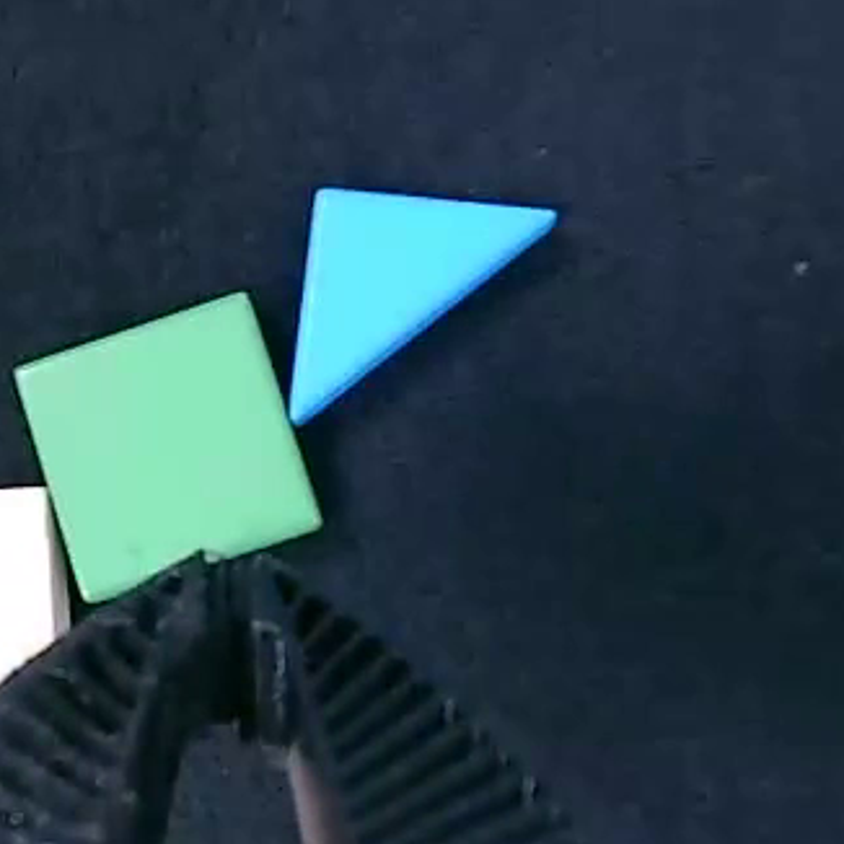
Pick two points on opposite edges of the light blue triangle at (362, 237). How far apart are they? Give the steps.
Actual size ≈ 2.5 cm
Edge pixels: (324, 189), (430, 324)
Apparent size = sqrt((430 - 324)^2 + (324 - 189)^2) = 172 px
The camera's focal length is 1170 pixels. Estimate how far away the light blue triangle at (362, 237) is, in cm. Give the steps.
Distance = focal length * actual size / apparent size = 1170 * 2.5 / 172 = 17.0 cm
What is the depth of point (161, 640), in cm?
11.5
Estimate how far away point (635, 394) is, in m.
0.173
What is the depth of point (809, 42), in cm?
17.7
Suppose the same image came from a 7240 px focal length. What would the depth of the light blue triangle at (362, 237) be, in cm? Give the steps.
Distance = focal length * actual size / apparent size = 7240 * 2.5 / 172 = 105.2 cm
